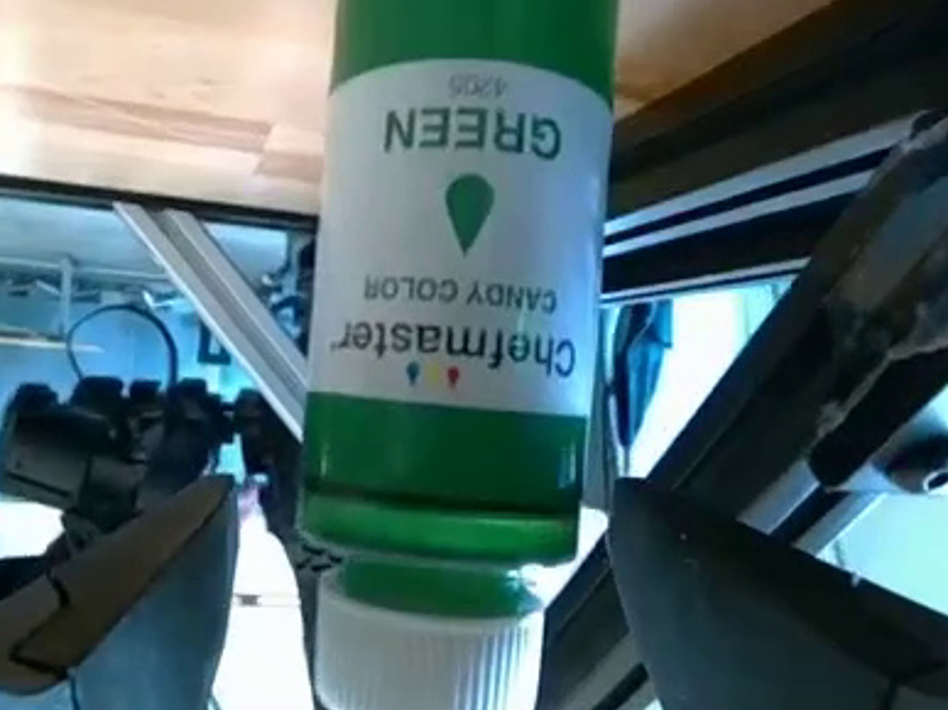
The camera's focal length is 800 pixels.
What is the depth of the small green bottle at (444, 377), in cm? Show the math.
Actual span ≈ 3.2 cm
Edge pixels: (311, 368), (592, 388)
Apparent span = √((592 - 311)² + (388 - 368)²) = 282 px
Depth = focal length × actual span / apparent span = 800 × 3.2 / 282 = 9.1 cm
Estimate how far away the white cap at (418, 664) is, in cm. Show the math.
Actual span ≈ 2.6 cm
Edge pixels: (316, 644), (537, 689)
Apparent span = √((537 - 316)² + (689 - 644)²) = 226 px
Depth = focal length × actual span / apparent span = 800 × 2.6 / 226 = 9.2 cm
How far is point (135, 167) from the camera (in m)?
0.232
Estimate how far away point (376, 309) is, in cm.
8.7
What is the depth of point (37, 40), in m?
0.145
